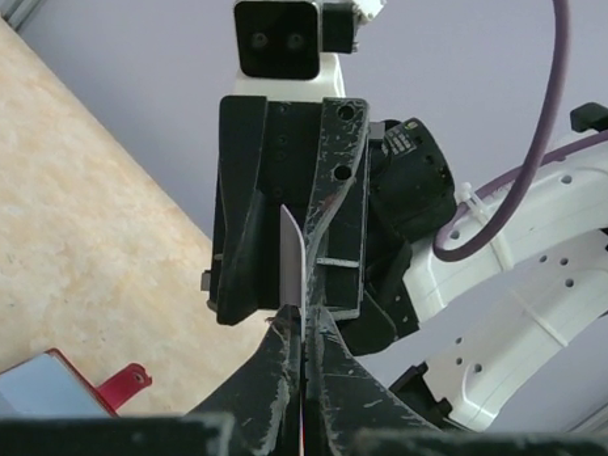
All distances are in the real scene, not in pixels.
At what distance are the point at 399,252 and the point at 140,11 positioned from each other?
651mm

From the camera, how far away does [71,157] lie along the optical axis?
653 mm

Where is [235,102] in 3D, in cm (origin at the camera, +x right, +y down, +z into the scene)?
(-3.3, -5.9, 26.8)

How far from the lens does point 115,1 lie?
2.762 ft

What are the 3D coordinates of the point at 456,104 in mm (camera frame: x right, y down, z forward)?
(208, -169, 778)

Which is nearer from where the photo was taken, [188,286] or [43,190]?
[43,190]

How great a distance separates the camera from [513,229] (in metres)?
0.390

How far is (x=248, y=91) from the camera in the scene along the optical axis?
0.962 feet

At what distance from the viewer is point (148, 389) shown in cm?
45.1

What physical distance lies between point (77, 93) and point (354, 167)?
29.24 inches

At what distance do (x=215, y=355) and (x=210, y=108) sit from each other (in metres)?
0.409

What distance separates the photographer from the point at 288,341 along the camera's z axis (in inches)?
4.52

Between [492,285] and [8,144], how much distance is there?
0.631m

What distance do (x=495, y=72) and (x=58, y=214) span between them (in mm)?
572

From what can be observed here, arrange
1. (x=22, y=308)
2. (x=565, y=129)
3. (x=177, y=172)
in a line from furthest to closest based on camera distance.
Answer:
1. (x=177, y=172)
2. (x=565, y=129)
3. (x=22, y=308)

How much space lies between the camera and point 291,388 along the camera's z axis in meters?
0.092

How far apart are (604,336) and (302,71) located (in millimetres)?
692

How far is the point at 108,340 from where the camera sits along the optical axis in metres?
0.458

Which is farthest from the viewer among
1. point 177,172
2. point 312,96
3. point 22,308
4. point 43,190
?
point 177,172

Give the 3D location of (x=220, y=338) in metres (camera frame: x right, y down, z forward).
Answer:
(-0.090, 0.119, 0.606)

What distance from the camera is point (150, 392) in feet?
1.474

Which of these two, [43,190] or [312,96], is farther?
[43,190]

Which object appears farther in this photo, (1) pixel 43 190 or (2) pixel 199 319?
(2) pixel 199 319
